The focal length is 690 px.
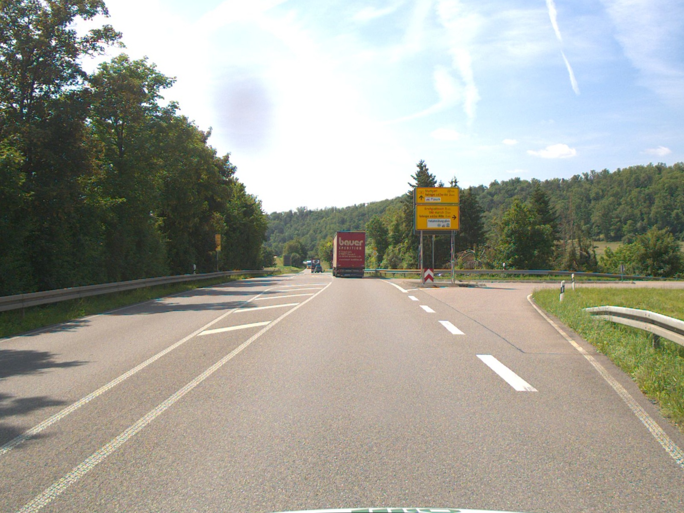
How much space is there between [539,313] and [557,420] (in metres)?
13.9

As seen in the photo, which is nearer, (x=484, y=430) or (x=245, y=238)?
(x=484, y=430)

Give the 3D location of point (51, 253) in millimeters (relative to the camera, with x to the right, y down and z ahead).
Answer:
(-9757, -110, 23646)

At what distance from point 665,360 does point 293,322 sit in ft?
28.4

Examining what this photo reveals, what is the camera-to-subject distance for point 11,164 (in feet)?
64.4

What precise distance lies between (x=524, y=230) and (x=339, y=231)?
17.9 m

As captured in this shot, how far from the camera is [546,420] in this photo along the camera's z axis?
21.2 ft

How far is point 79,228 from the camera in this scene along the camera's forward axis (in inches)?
1061

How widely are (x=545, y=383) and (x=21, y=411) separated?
582 centimetres

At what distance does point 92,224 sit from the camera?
91.4 feet

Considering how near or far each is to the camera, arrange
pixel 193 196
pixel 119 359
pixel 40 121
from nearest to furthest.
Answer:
pixel 119 359 < pixel 40 121 < pixel 193 196

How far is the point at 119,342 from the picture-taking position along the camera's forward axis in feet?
42.6

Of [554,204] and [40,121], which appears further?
[554,204]

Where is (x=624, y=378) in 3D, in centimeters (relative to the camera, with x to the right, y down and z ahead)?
(369, 151, 888)

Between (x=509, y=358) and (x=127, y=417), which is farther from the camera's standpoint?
(x=509, y=358)

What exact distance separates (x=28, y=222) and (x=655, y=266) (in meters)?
64.5

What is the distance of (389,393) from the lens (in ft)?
25.2

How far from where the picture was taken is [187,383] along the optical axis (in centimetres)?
839

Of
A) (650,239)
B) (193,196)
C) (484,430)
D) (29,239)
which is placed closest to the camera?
(484,430)

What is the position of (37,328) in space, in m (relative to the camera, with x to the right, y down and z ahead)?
(-7.22, 1.62, 16.68)

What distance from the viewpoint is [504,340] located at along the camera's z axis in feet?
42.0

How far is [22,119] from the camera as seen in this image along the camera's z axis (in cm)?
2496

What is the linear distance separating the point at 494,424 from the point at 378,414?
1.13m
